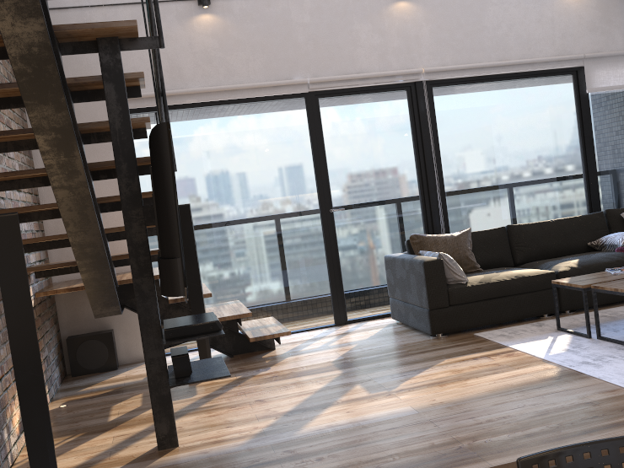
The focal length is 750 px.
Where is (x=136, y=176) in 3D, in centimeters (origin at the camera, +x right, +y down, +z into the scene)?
(-84, -27, 365)

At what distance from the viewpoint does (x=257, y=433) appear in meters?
3.73

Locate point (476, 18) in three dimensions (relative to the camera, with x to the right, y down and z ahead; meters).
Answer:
(1.48, -1.94, 6.71)

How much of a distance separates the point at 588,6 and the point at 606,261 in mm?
2687

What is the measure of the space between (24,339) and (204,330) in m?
1.10

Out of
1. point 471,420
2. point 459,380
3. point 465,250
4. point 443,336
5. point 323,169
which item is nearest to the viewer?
point 471,420

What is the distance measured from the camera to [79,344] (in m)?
5.89

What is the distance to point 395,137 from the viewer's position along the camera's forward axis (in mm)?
6669

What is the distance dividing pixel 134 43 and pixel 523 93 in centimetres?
431

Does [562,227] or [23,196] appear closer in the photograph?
[23,196]

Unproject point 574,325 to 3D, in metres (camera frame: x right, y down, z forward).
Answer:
(1.84, 0.65, 5.15)

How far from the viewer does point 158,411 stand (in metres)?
3.69

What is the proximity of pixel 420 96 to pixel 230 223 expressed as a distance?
2.03m

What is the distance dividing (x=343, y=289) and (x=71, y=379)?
2337mm

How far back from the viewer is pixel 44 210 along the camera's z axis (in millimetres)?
4593

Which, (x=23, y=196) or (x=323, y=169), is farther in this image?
(x=323, y=169)

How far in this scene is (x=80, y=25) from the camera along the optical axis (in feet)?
11.3

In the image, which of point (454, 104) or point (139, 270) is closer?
point (139, 270)

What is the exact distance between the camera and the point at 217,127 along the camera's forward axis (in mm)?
6339

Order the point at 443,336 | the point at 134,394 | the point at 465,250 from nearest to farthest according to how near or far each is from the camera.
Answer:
the point at 134,394
the point at 443,336
the point at 465,250

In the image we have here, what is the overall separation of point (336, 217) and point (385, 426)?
3205mm

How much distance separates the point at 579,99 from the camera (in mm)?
7010

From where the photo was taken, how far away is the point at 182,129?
6.28 meters
